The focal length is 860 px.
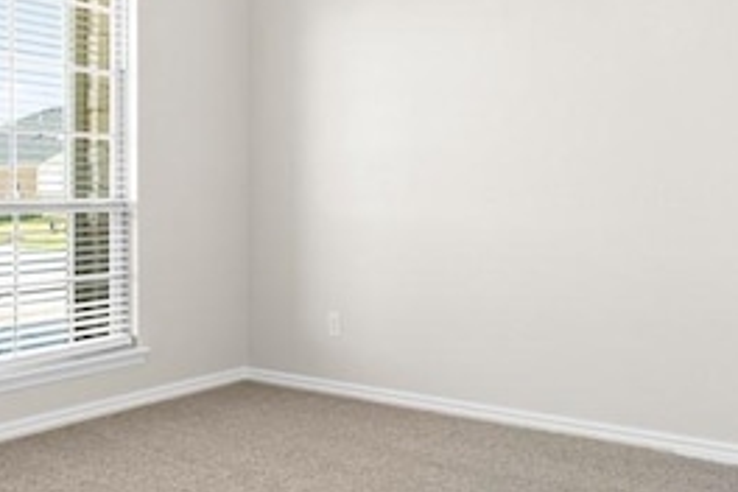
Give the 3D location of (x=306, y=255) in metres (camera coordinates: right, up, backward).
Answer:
(-0.32, -0.04, -4.69)

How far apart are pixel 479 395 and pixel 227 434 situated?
1.14 metres

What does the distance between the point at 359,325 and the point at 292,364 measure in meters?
0.53

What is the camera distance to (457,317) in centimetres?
409

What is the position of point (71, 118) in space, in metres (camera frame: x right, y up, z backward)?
(-1.37, 0.60, -4.12)

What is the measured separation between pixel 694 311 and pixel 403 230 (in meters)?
1.49

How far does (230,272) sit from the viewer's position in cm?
486

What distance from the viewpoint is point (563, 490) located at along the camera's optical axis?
303 cm

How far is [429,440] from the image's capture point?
3703 millimetres

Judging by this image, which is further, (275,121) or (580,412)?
(275,121)

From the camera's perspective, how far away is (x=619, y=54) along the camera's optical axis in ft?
11.4

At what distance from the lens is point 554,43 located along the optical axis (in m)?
3.68

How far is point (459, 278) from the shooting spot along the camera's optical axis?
4.08 m

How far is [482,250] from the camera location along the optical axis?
13.1ft

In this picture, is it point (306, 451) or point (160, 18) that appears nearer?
point (306, 451)

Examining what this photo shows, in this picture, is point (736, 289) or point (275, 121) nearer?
point (736, 289)

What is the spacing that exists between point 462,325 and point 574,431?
0.72 metres

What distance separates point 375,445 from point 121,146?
1953 mm

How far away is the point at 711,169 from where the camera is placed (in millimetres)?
3274

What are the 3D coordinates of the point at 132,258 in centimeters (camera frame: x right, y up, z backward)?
(-114, -5, -438)

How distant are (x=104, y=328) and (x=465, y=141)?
6.42ft
